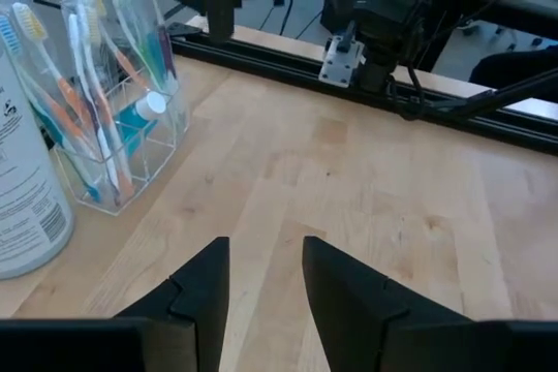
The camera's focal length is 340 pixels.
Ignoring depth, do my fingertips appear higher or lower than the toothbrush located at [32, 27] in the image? lower
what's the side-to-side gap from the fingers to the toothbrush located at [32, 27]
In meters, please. left 0.175 m
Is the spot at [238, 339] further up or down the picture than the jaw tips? down
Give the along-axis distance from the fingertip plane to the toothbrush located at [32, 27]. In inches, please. 7.9 in
